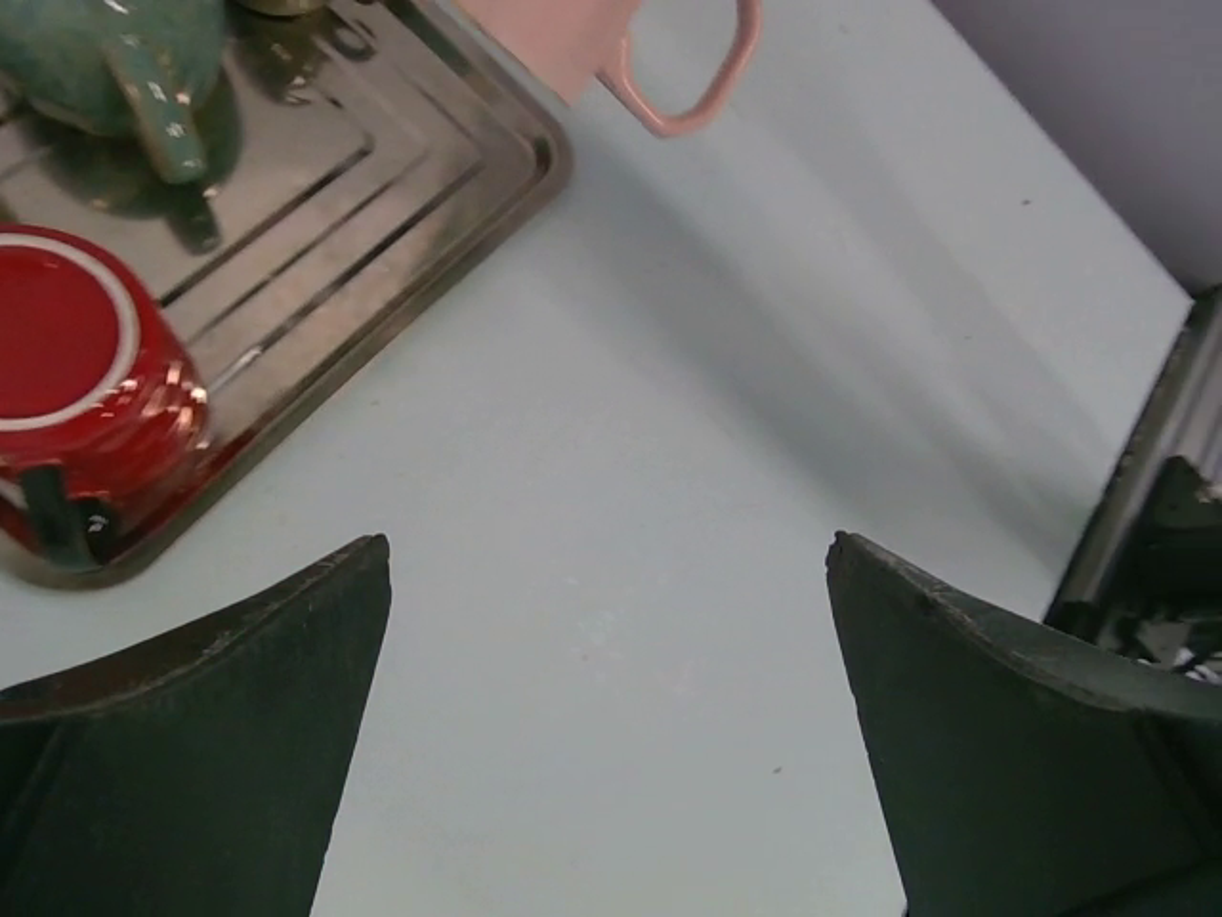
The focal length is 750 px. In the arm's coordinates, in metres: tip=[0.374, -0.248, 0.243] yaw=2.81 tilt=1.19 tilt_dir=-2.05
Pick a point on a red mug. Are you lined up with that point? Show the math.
Red mug: at (79, 383)
Spot straight below the gripper: (449, 627)
Error right in the image ≈ -0.139 m
Error up in the image ≈ 0.072 m
Image right, in the arm's axes = (cos(yaw), sin(yaw)) = (cos(2.81), sin(2.81)) = (-0.946, 0.326)
Image up, in the arm's axes = (-sin(yaw), cos(yaw)) = (-0.326, -0.946)
Move = error right · image right + error up · image up = -0.139 · (-0.946, 0.326) + 0.072 · (-0.326, -0.946) = (0.108, -0.113) m
Goal = tip + move = (0.374, -0.248) + (0.108, -0.113) = (0.482, -0.361) m
Length of the move = √(0.108² + (-0.113)²) = 0.156 m
Lined up (within 0.02 m)? 0.156 ≥ 0.02, so no
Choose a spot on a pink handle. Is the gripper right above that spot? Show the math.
Pink handle: at (680, 81)
Spot straight below the gripper: (449, 627)
Error right in the image ≈ 0.127 m
Error up in the image ≈ 0.353 m
Image right, in the arm's axes = (cos(yaw), sin(yaw)) = (cos(2.81), sin(2.81)) = (-0.946, 0.326)
Image up, in the arm's axes = (-sin(yaw), cos(yaw)) = (-0.326, -0.946)
Move = error right · image right + error up · image up = 0.127 · (-0.946, 0.326) + 0.353 · (-0.326, -0.946) = (-0.235, -0.293) m
Goal = tip + move = (0.374, -0.248) + (-0.235, -0.293) = (0.139, -0.541) m
Length of the move = √((-0.235)² + (-0.293)²) = 0.376 m
Lined up (within 0.02 m)? 0.376 ≥ 0.02, so no
